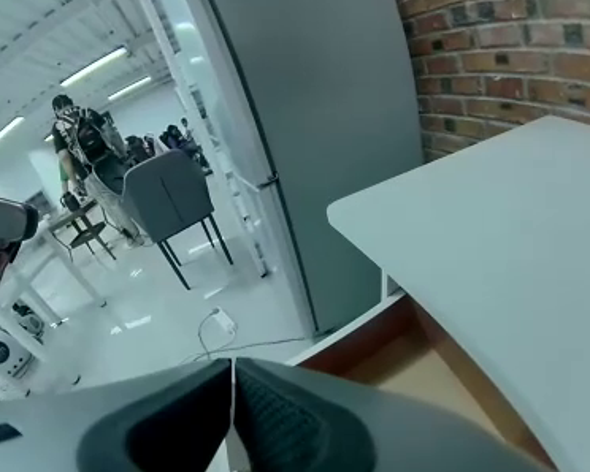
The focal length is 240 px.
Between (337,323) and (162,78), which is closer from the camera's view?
(337,323)

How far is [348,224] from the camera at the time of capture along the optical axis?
0.249m

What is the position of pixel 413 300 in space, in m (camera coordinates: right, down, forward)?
(0.164, 0.085, 0.321)

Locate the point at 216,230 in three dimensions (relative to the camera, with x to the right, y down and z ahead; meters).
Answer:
(-0.477, -0.035, 1.406)

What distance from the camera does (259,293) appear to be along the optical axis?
50.38 inches

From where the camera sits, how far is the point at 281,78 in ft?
1.617

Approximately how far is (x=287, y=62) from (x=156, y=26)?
2.326 ft

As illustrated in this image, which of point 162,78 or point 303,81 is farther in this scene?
point 162,78

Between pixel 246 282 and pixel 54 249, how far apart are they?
138.2 centimetres

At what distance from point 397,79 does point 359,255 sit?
1.816ft

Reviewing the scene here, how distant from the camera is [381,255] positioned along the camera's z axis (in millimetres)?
203

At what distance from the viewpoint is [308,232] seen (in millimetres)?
703

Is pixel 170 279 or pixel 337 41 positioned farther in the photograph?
pixel 170 279

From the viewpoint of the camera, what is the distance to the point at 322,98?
553 mm

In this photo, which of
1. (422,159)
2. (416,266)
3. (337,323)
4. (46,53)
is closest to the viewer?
(416,266)

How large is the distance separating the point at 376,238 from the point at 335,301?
72.2cm

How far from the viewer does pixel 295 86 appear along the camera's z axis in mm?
514

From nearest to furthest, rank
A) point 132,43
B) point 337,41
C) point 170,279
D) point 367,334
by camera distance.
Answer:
point 367,334, point 337,41, point 170,279, point 132,43

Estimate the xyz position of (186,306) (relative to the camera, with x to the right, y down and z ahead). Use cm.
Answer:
(-64.2, 43.5, 130.2)

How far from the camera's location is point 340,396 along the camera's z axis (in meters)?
0.069

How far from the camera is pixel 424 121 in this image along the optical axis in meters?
0.756

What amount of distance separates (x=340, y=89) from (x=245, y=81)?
0.242 meters

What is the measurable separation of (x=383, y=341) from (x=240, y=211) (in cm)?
94.7
